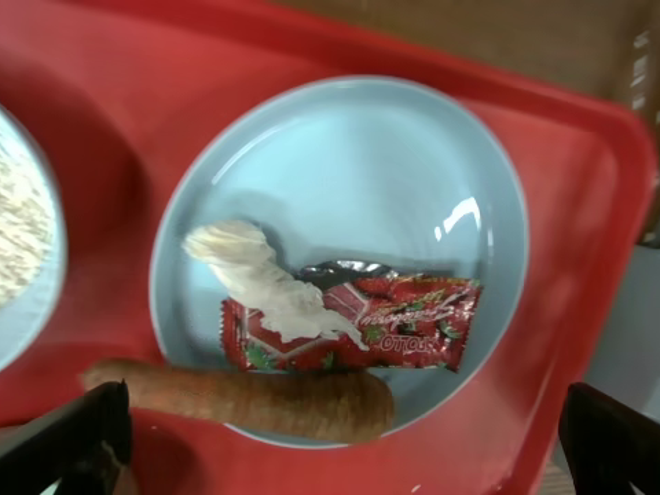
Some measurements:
Which sits in front relative to the camera, pixel (312, 387) or pixel (649, 195)?
Pixel (312, 387).
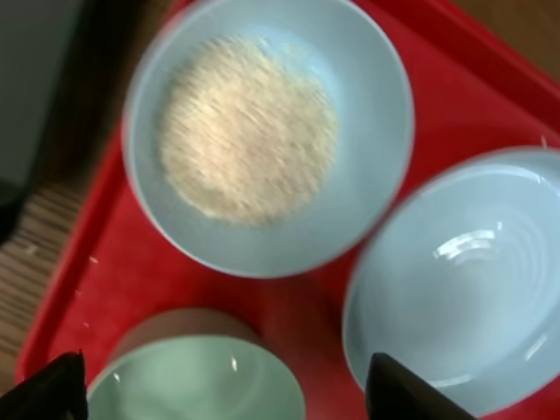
Which sits in front relative to the camera, pixel (512, 165) or pixel (286, 133)?
Pixel (286, 133).
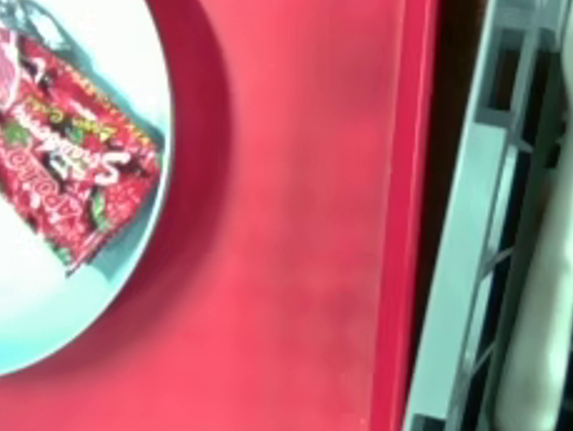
Which sits in front relative to the camera, pixel (331, 392) or pixel (569, 41)?
Pixel (569, 41).
